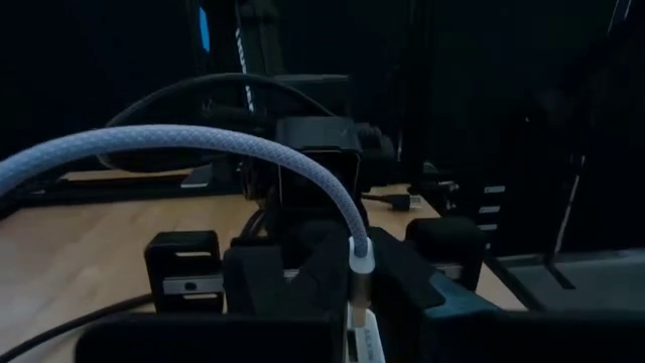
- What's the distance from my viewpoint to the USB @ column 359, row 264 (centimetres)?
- 8.5 centimetres.
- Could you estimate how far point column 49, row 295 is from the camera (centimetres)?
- 36.3 centimetres.
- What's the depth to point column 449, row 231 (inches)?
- 7.3 inches.
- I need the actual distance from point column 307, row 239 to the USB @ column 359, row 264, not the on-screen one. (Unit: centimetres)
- 10.6 centimetres.
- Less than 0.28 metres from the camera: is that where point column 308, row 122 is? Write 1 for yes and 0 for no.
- 1
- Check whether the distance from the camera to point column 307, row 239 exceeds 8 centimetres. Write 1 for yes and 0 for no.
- 1
